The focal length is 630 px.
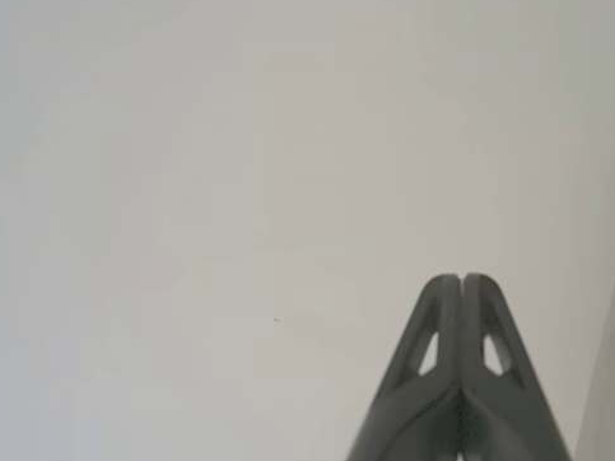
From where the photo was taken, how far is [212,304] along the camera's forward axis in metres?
0.72

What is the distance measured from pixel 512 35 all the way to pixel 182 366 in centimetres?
50.7

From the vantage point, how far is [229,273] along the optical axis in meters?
0.70

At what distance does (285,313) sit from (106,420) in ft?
0.89

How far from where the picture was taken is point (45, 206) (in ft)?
2.26

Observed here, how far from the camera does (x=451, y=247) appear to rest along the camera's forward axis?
649 millimetres

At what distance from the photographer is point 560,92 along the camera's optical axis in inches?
21.23

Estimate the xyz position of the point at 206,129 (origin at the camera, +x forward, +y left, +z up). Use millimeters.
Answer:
(616, 88, 94)

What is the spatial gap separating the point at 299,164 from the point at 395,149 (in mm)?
93

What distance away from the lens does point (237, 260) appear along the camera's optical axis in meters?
0.69

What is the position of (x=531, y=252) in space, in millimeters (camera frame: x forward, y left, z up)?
(641, -237, -23)

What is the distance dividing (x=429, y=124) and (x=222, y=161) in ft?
0.66

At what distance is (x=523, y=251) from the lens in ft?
2.10

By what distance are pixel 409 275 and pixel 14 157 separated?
0.39m

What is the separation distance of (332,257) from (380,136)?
0.485 feet

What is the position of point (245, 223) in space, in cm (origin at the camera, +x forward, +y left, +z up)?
(66.7, 5.9, 0.8)

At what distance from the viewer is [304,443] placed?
79.1 cm

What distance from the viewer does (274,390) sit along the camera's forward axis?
753mm
